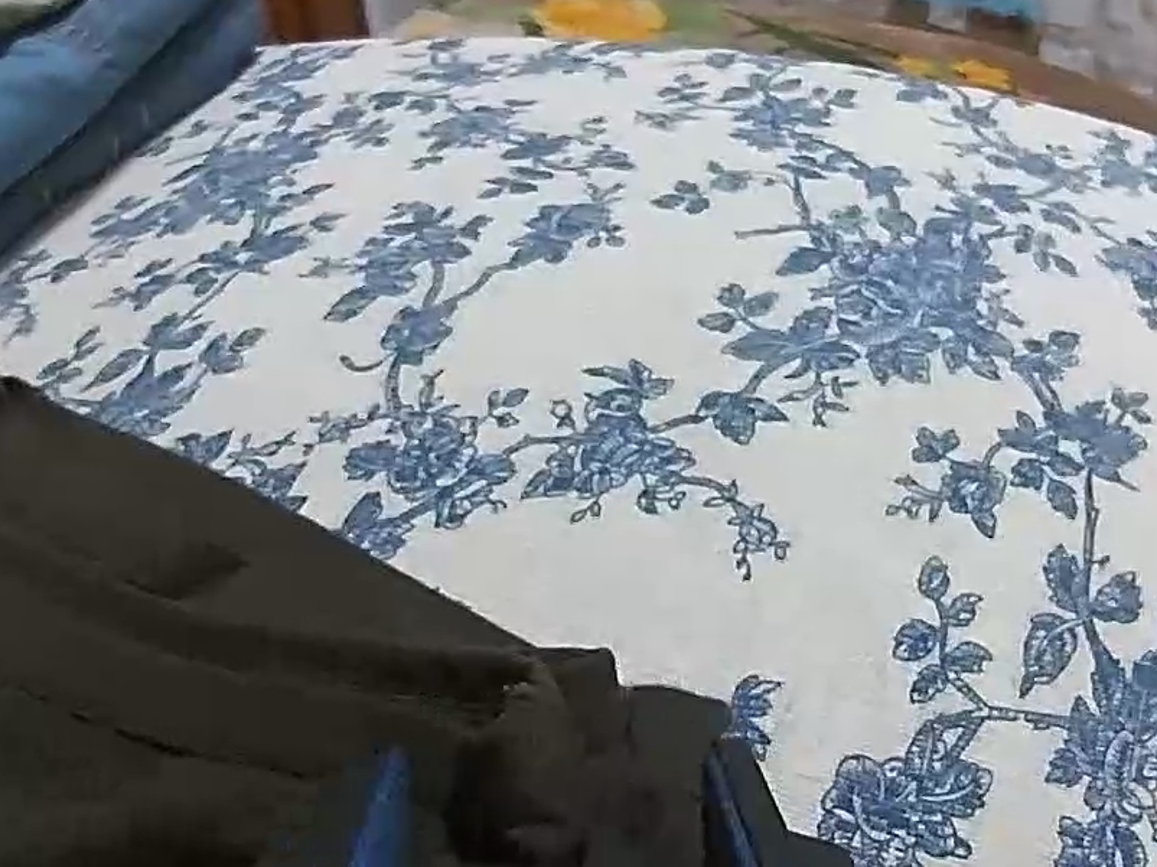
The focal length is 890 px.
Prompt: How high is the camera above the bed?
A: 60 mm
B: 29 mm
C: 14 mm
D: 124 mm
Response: D: 124 mm

